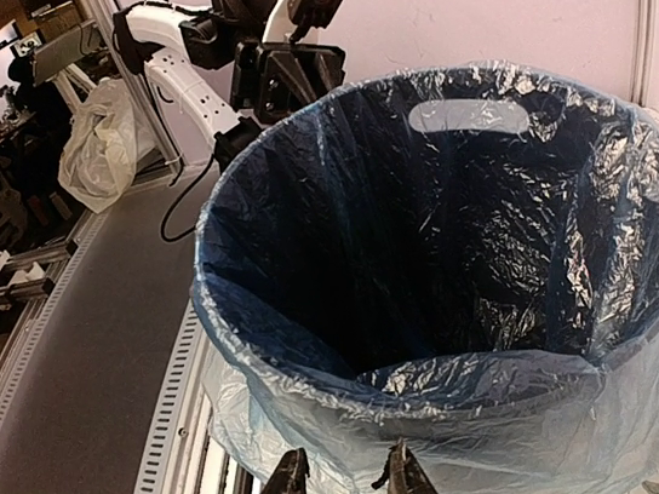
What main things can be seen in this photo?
Lined bin, robot arm, conveyor belt, plastic bags, gripper fingertips
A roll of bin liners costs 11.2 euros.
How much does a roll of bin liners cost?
A roll of bin liners costs 11.2 euros.
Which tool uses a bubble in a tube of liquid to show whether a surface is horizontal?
A spirit level
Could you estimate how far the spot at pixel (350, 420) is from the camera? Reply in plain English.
Its depth is about 10.5 centimeters.
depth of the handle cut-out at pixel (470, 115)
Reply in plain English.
25.2 centimeters from the camera.
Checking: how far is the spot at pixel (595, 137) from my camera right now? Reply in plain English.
I'd estimate 19.0 centimeters.
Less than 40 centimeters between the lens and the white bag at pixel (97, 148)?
No.
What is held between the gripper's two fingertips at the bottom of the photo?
Nothing
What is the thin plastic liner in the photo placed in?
The plastic liner is in a large round bin, folded over its rim.
